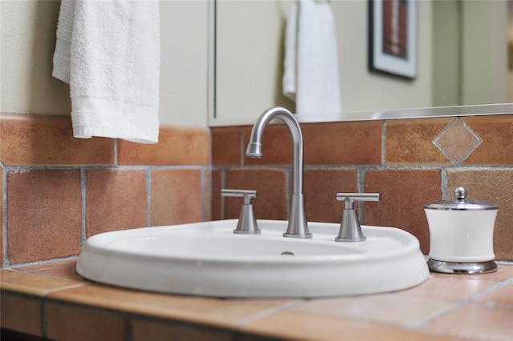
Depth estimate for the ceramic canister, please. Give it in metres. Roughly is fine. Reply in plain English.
It's 1.5 m away.
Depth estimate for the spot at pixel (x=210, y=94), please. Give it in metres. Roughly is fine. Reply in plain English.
It's 2.0 m away.
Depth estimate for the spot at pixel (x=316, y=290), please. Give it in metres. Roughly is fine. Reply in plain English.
It's 1.3 m away.
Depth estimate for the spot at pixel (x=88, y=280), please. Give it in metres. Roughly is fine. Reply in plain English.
It's 1.4 m away.
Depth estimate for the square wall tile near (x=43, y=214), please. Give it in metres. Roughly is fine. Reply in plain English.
It's 1.6 m away.
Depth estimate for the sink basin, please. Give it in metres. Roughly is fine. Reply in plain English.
It's 1.3 m away.
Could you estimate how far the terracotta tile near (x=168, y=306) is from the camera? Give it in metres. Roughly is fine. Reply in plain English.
Close to 1.3 m.
